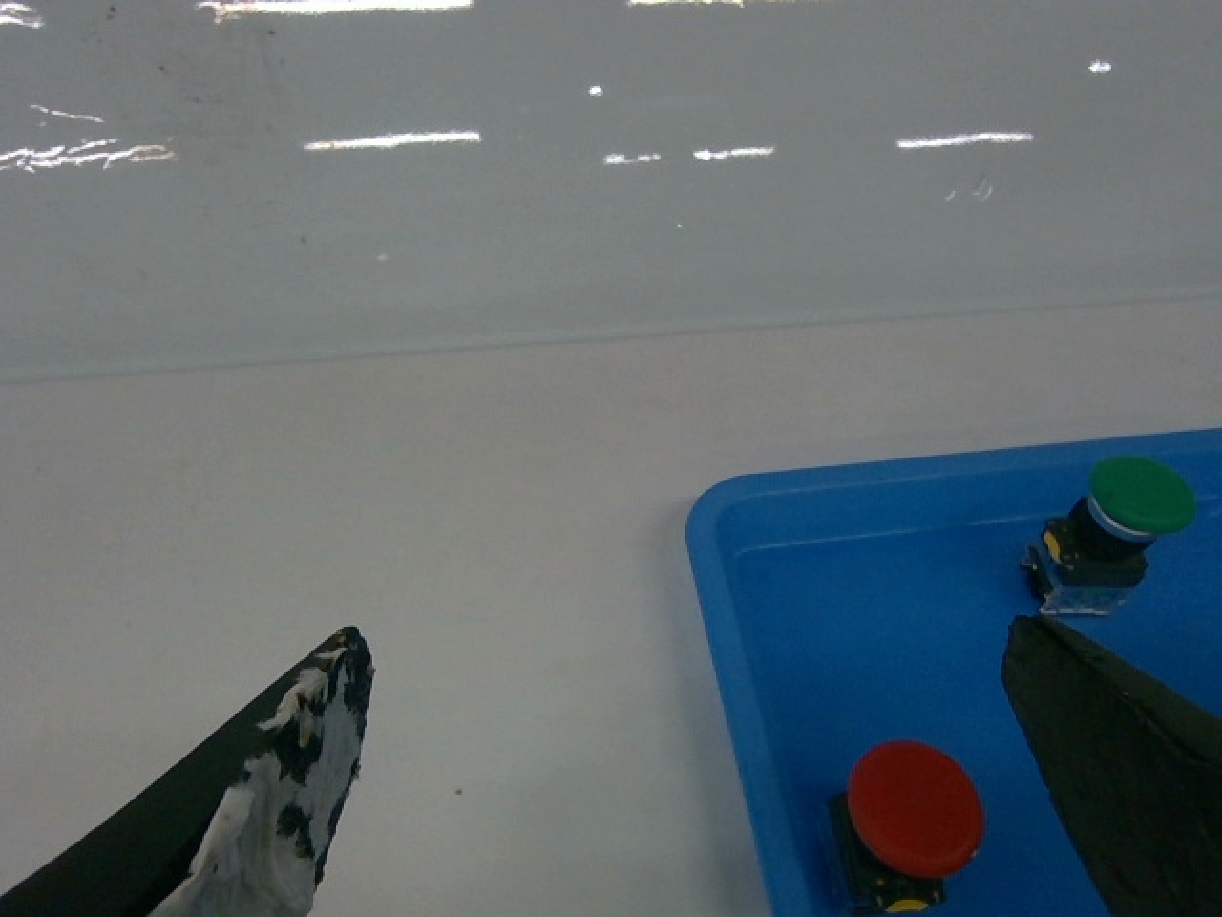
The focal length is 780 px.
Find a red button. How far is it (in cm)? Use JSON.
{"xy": [913, 803], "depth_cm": 22.5}
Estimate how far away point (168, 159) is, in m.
0.43
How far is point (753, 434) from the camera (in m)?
0.43
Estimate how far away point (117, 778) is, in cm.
30.7
